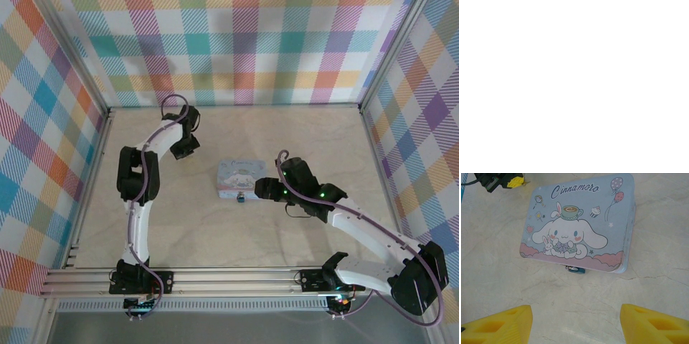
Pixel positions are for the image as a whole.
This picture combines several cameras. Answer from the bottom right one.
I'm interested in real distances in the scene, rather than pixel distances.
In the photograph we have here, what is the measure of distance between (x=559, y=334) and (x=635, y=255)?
0.659ft

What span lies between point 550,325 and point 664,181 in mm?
327

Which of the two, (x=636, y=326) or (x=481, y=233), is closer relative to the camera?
(x=636, y=326)

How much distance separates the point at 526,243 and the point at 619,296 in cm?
18.0

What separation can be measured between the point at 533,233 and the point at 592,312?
0.171 meters

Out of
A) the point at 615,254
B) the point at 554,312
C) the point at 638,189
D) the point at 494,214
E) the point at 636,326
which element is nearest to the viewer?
the point at 636,326

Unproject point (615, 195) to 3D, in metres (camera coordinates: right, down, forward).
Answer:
(0.054, -0.081, 0.177)

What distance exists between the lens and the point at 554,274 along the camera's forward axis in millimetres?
294

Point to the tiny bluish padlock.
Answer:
[575, 269]

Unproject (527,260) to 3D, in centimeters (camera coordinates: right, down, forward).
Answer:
(-11.2, 0.4, 33.8)

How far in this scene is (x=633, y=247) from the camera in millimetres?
229

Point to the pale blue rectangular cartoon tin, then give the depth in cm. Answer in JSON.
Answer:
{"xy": [578, 215], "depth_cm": 20.0}

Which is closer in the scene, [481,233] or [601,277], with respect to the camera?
[601,277]

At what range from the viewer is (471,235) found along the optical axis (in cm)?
48.0

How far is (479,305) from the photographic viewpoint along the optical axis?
1.303ft

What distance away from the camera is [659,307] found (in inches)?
7.88

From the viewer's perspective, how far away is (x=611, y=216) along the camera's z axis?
17.6cm

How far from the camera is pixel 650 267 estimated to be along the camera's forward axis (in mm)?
213

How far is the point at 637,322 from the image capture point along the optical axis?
70 mm
